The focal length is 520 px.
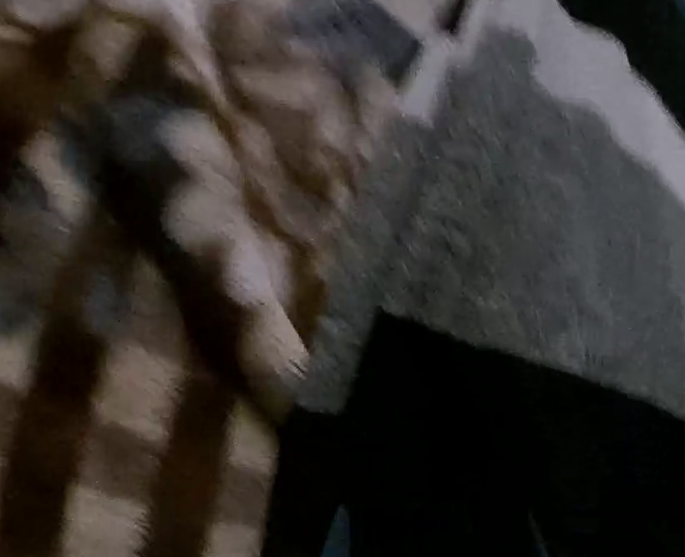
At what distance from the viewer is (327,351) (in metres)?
0.111

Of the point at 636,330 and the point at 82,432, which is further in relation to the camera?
the point at 636,330

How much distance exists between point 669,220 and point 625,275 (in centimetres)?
3.5

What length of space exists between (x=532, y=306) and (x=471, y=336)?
2.0 cm

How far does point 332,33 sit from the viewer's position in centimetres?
12.2

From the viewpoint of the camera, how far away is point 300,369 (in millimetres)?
109

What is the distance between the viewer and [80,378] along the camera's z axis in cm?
9.2

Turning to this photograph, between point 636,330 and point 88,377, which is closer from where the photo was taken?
point 88,377

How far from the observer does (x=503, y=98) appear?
13.0 cm

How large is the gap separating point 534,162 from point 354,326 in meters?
0.066

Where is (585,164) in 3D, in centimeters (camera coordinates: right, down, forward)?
(6.9, -3.6, 13.7)

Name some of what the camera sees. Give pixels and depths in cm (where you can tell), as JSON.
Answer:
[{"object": "sweater", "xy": [595, 246], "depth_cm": 13.4}, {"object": "blanket", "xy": [10, 280]}]

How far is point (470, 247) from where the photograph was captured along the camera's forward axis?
0.122m

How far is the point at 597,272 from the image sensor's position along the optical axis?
0.438 feet

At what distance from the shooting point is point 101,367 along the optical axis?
0.094m

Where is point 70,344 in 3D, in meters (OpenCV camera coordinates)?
(-0.055, 0.010, 0.092)

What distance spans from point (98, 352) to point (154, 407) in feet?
0.053
